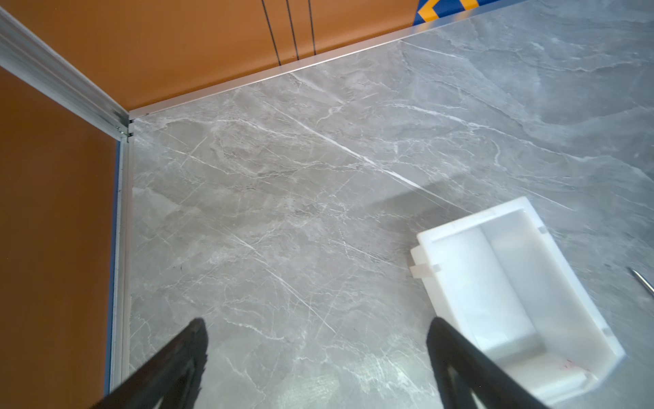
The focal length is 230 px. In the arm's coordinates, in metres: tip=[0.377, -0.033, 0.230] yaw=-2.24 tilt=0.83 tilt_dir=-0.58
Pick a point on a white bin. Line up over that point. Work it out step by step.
White bin: at (505, 288)
Where the gripper would land: (335, 305)
Gap right in the image ~ 0.211 m
Gap up in the image ~ 0.017 m
Image right, in the arm's axes = (cos(yaw), sin(yaw)) = (cos(-2.24), sin(-2.24)) = (-0.620, -0.784)
Image up, in the arm's axes = (-sin(yaw), cos(yaw)) = (0.784, -0.620)
Move = gap right * image right + gap up * image up = 0.211 * (-0.620, -0.784) + 0.017 * (0.784, -0.620) = (-0.117, -0.176) m
New position = tip + move = (0.377, -0.033) + (-0.117, -0.176) = (0.260, -0.209) m
Distance to move = sqrt((-0.117)**2 + (-0.176)**2) = 0.211 m
Already lined up (within 0.02 m)? 0.211 >= 0.02, so no
